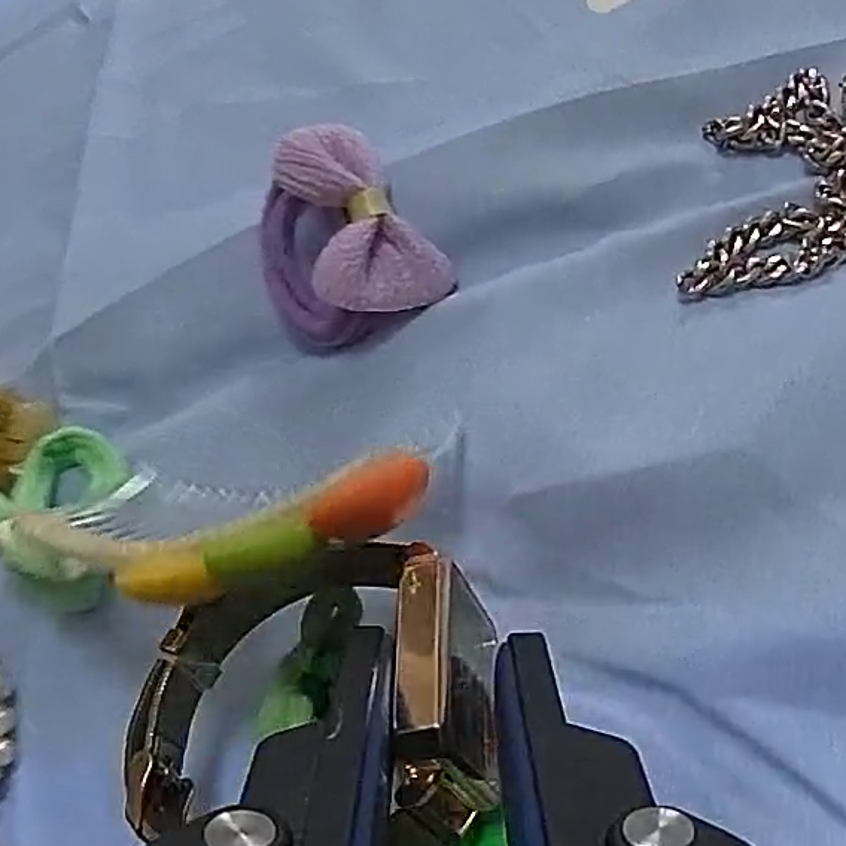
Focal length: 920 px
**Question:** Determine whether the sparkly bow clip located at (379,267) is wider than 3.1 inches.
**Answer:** No

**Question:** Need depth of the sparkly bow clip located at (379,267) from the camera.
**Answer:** 7.5 inches

